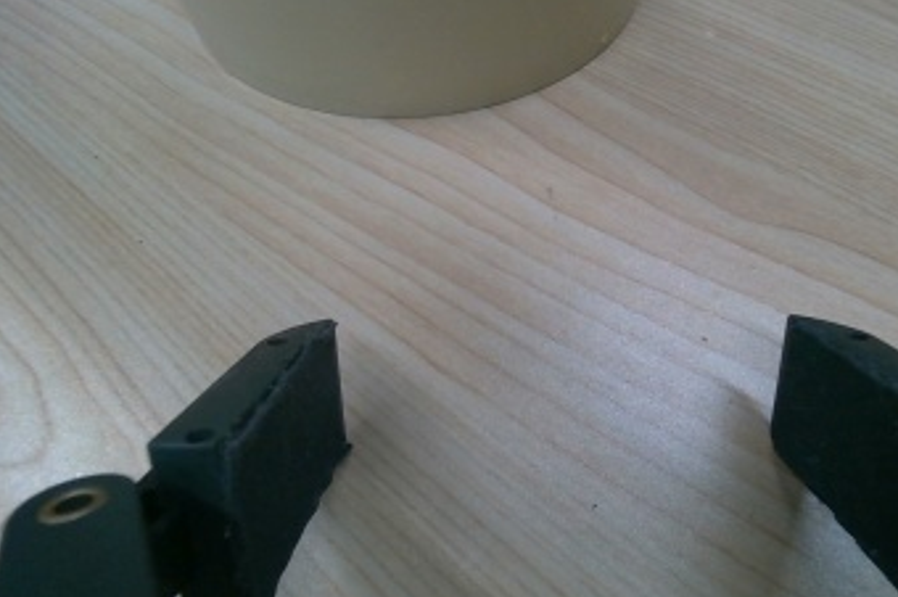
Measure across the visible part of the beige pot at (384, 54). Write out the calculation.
Actual span ≈ 9.8 cm
Edges: (212, 54), (595, 54)
Span in the image = 595 - 212 = 383 px
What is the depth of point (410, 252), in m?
0.122
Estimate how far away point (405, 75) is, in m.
0.131
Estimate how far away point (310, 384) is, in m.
0.075
